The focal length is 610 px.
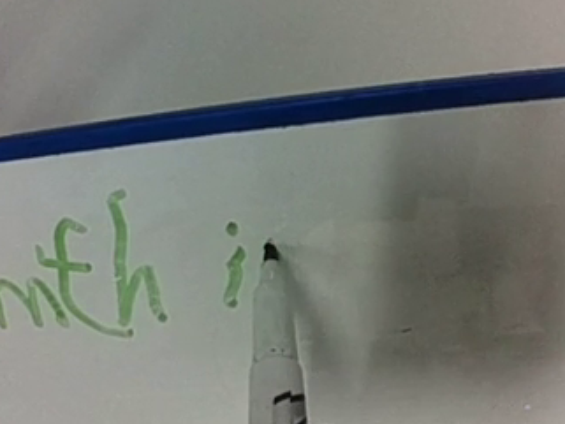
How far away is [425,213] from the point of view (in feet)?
0.43

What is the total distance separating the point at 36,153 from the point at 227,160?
47 mm

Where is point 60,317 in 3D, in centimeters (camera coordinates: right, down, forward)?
(-6.1, 3.0, 15.8)

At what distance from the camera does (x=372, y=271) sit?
0.14 m

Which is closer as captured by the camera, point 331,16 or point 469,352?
point 469,352

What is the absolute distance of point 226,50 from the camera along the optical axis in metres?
0.44

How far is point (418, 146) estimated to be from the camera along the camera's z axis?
123 mm

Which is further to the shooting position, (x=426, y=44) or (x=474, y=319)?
(x=426, y=44)

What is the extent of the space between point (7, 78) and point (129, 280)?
40.8 cm

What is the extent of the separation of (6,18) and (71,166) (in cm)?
49.0

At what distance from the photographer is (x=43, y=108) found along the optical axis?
447 millimetres

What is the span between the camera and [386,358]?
0.489ft

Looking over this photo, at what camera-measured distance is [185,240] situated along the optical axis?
140 millimetres

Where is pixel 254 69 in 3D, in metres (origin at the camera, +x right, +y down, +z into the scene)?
(-0.020, -0.100, 0.419)

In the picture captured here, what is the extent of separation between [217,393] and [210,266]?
0.04m

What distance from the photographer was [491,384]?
5.87 inches

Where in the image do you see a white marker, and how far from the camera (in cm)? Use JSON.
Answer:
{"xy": [275, 352], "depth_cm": 11.4}

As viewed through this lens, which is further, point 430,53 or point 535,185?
point 430,53
